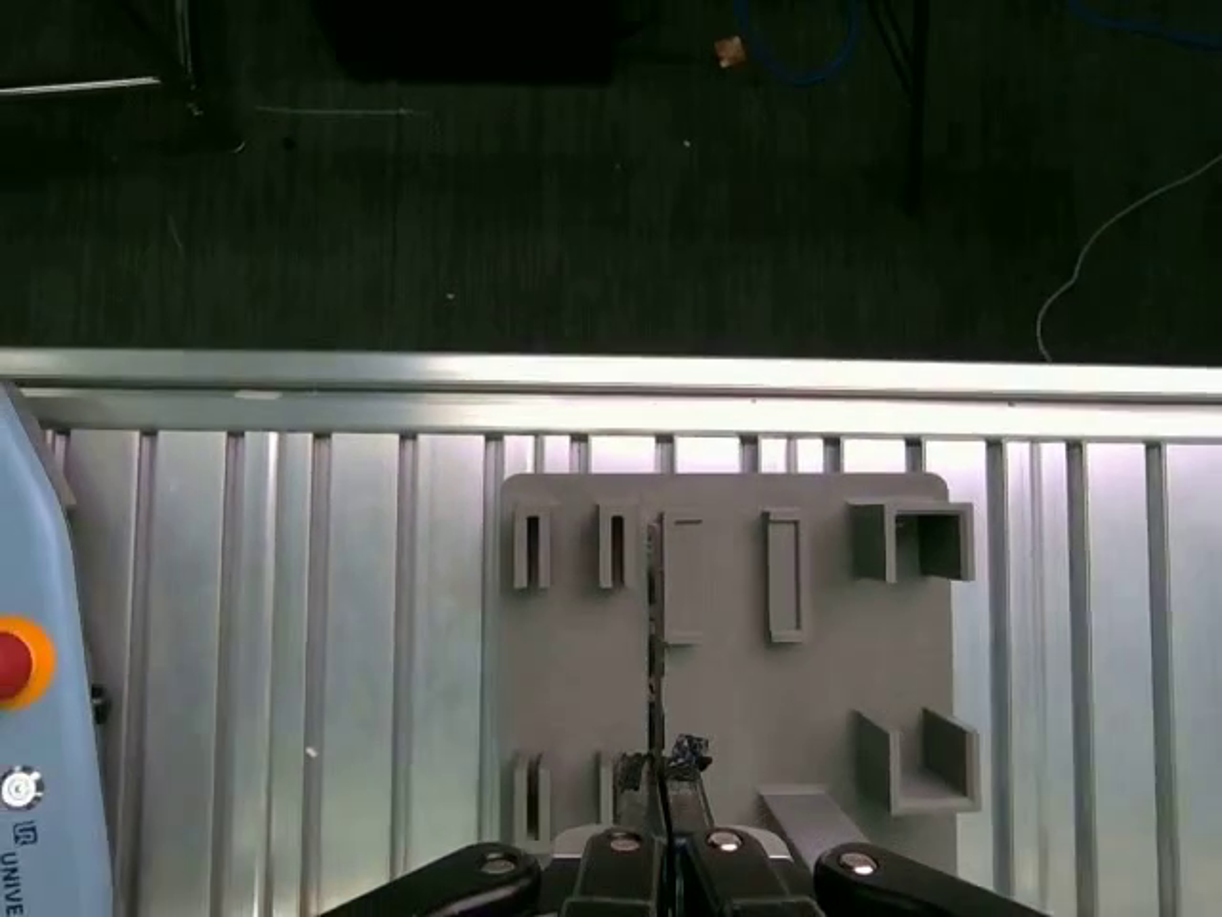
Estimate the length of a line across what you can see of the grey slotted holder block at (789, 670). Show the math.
True span ≈ 20.8 cm
Edges: (497, 670), (951, 670)
Span in pixels = 951 − 497 = 454 px
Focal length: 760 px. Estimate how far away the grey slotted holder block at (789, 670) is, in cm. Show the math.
Depth = focal length × true span ÷ span in pixels = 760 × 20.8 ÷ 454 = 34.8 cm
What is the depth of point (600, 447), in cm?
35.2
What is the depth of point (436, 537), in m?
0.35
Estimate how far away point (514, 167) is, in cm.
118.7
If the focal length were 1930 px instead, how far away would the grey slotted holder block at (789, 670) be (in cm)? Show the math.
Depth = focal length × true span ÷ span in pixels = 1930 × 20.8 ÷ 454 = 88.4 cm
